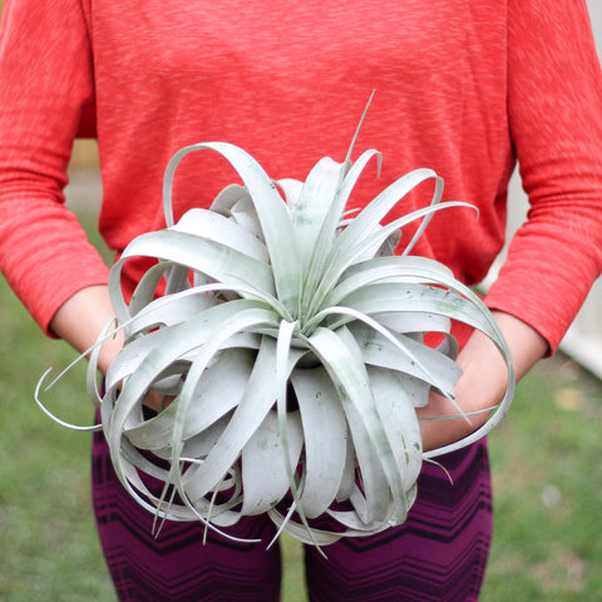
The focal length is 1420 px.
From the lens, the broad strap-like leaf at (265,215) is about 43.3 in away.
